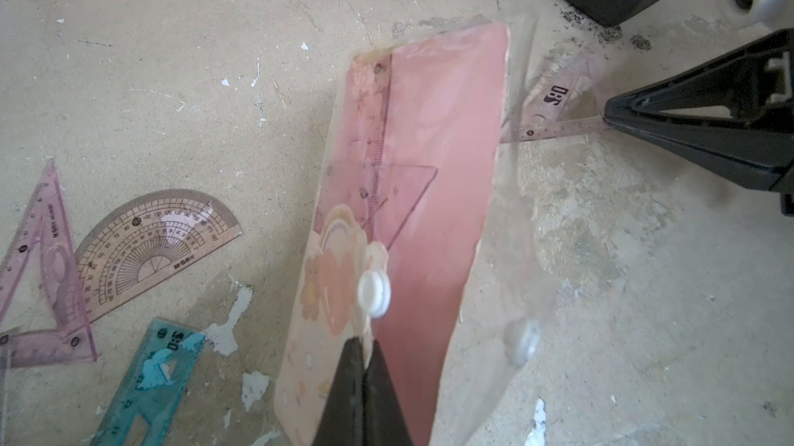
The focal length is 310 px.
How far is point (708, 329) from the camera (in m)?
0.18
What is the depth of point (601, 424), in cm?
15.5
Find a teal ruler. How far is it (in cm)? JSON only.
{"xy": [150, 390], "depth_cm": 15.3}
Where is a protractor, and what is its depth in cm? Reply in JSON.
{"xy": [162, 230], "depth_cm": 18.9}
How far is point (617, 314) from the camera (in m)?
0.18
